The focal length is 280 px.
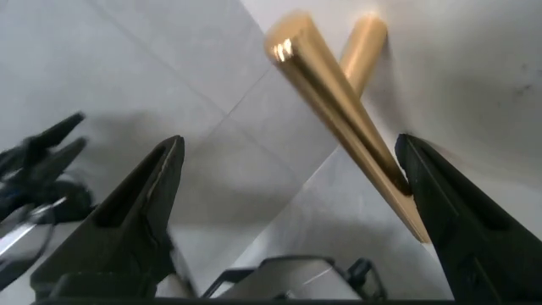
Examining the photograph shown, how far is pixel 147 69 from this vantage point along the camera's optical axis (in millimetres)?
550

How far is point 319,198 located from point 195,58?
55.5 cm

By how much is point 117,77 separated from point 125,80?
0.61 inches

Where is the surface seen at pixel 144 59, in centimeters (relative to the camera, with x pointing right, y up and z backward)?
(-24.7, 18.1, -53.9)

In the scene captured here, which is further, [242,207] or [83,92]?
[242,207]

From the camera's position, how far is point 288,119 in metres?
0.758

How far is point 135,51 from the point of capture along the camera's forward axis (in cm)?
52.6

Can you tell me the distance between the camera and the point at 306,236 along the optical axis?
0.847m

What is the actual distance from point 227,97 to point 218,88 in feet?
0.096

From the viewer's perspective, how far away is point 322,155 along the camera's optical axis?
2.894ft

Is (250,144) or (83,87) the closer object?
(83,87)

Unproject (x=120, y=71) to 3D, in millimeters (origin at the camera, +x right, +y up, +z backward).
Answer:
(-290, 156, -532)

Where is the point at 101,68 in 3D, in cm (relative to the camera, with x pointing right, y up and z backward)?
(-32.0, 15.9, -51.9)

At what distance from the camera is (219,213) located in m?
0.813

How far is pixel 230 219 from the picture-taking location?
0.844m

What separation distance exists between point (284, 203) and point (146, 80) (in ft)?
1.850

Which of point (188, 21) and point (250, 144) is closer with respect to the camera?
point (188, 21)

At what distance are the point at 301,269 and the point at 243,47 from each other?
1.559ft

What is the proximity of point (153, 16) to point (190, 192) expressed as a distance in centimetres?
42.4

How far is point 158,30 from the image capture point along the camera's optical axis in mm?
525

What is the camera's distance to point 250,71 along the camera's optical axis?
0.643m
